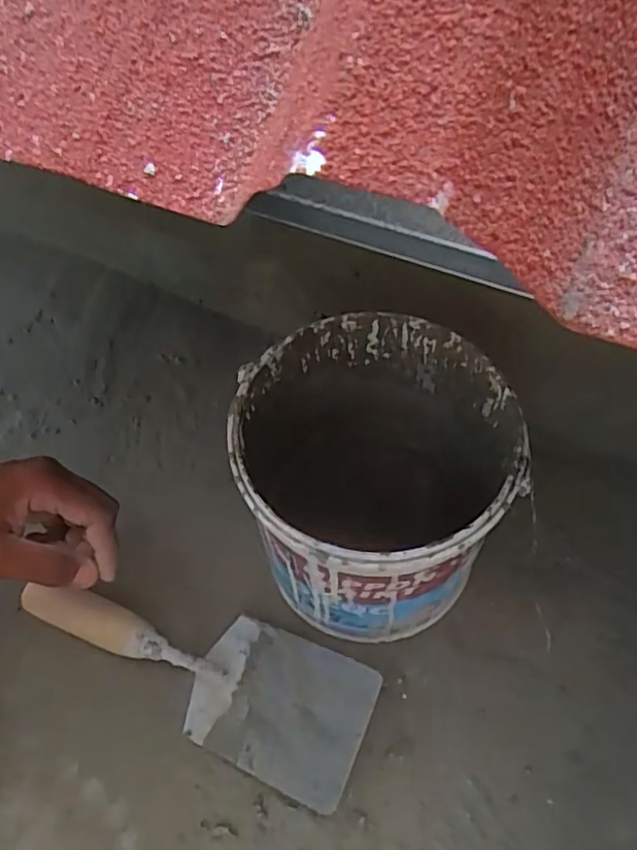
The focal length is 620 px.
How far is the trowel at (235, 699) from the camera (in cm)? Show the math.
Edge pixels: (27, 584), (359, 750)
Real size ~ 28.3 cm
Size in pixels = sqrt((359 - 27)**2 + (750 - 584)**2) = 371 px
Distance = focal length * real size / size in pixels = 620 * 28.3 / 371 = 47.3 cm
